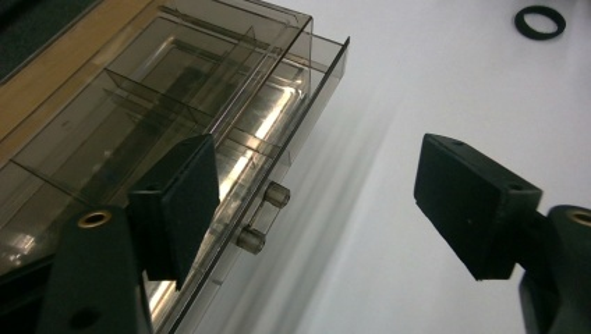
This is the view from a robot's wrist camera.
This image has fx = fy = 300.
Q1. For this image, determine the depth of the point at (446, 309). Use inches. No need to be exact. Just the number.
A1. 8

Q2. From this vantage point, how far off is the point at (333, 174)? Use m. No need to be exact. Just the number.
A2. 0.25

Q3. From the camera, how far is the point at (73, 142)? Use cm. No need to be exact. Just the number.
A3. 21

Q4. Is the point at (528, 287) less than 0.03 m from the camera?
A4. No.

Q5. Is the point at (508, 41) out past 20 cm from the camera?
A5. Yes.

